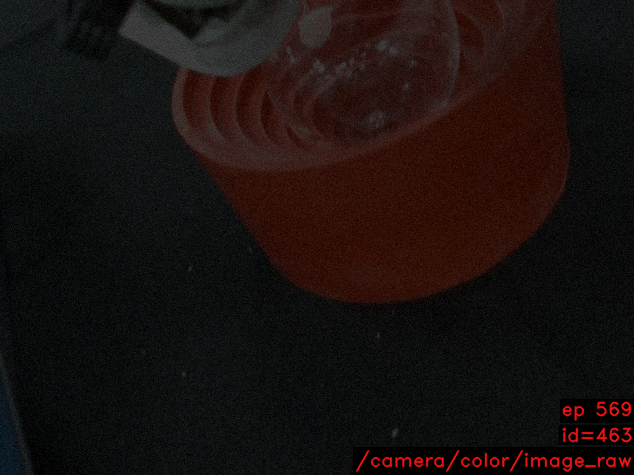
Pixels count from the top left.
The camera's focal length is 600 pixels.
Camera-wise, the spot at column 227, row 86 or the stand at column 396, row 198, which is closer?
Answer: The stand at column 396, row 198.
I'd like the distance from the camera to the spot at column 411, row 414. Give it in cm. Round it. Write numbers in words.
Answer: Thirteen centimetres.
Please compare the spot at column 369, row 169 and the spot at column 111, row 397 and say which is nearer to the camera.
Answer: The spot at column 369, row 169.
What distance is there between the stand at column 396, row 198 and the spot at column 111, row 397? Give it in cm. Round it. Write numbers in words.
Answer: Ten centimetres.
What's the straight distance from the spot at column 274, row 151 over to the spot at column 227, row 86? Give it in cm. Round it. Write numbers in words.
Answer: Three centimetres.
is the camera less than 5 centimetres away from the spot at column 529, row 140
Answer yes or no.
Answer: No.
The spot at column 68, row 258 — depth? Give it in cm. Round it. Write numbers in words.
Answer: Twenty-one centimetres.
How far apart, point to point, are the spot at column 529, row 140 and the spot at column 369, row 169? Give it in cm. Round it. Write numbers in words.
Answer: Four centimetres.
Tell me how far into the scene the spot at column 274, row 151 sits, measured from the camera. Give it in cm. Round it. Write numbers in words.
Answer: Fifteen centimetres.
